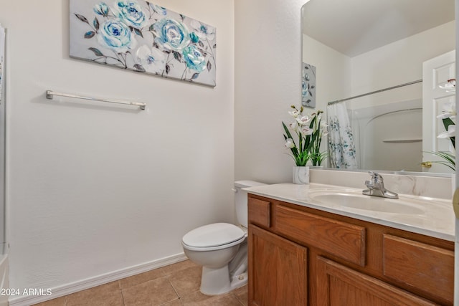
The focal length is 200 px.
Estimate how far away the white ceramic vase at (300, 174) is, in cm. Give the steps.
Endpoints: (301, 166), (301, 184)
Real size: about 12.5 cm
Size in pixels = 184 - 166 = 18 px
Distance = focal length * real size / size in pixels = 200 * 12.5 / 18 = 138.9 cm
